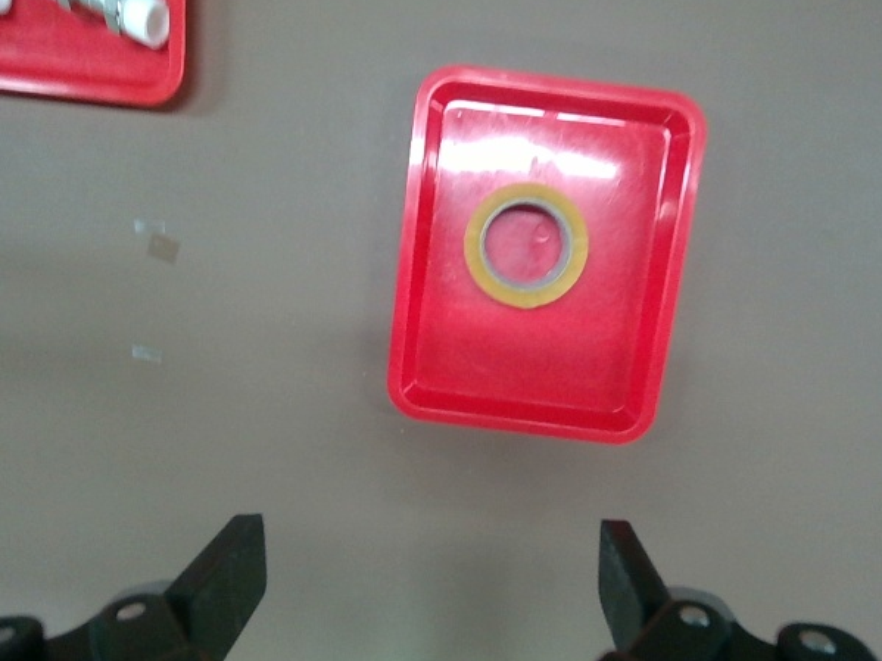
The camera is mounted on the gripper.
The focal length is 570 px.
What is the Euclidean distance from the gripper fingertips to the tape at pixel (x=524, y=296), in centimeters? 38.0 cm
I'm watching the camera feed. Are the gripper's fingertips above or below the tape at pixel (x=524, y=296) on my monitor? below
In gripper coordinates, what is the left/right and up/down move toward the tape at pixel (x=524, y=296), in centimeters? right 6.1 cm; up 4.3 cm
